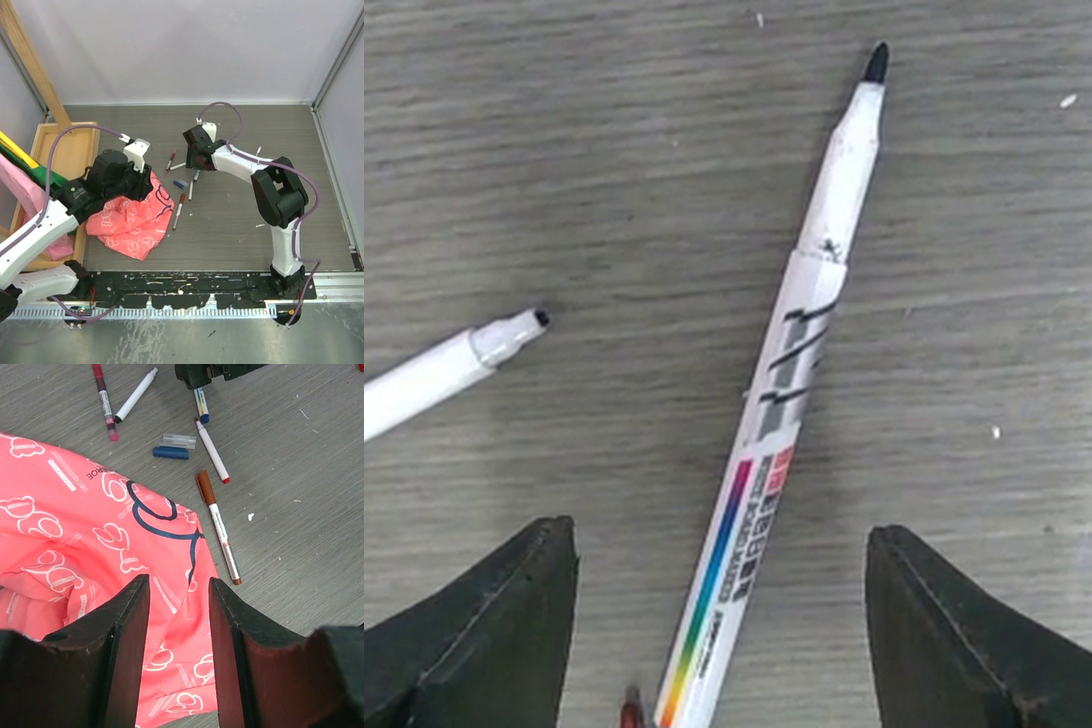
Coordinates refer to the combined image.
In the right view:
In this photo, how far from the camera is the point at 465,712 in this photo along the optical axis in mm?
86

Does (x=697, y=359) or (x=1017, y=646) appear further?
(x=697, y=359)

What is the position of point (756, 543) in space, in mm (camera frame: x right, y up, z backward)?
(5, -33, -174)

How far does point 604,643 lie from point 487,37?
113 millimetres

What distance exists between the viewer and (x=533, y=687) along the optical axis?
114 millimetres

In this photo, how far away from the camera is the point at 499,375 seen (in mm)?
179

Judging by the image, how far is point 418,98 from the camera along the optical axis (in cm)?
17.3

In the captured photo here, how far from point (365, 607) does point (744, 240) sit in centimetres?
10.4

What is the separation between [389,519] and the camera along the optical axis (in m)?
0.185

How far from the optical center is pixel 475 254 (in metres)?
0.176

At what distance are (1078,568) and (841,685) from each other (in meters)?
0.050

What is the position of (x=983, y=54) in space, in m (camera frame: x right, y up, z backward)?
(0.043, 0.051, -0.163)

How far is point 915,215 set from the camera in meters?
0.168

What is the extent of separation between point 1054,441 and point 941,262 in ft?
0.125

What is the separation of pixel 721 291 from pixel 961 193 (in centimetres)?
4.5

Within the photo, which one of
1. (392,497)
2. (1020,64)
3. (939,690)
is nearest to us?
(939,690)

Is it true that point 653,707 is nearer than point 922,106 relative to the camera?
No

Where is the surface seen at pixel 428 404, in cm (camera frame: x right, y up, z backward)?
(-5.5, -0.8, -17.6)

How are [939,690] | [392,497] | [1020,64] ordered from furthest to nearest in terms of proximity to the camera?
[392,497]
[1020,64]
[939,690]

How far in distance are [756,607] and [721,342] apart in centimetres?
5.1

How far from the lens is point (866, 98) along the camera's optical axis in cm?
16.1

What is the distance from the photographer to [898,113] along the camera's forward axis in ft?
0.543

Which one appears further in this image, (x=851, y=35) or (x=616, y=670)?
(x=616, y=670)
